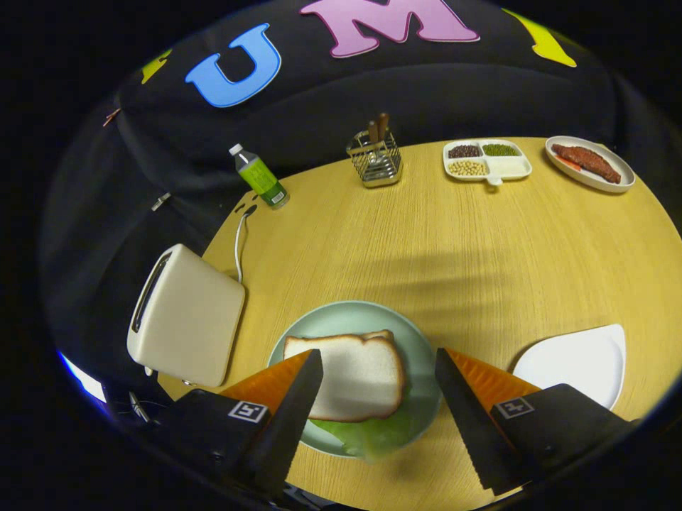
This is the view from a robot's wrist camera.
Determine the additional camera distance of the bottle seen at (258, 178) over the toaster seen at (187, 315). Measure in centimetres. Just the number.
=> 24.2
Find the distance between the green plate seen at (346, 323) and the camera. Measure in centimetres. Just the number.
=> 26.2
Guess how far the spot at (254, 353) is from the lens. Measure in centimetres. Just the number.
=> 32.1
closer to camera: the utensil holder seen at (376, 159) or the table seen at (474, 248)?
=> table
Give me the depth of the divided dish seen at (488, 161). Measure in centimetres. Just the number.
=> 31.9
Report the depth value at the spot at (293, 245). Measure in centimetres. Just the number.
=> 44.5
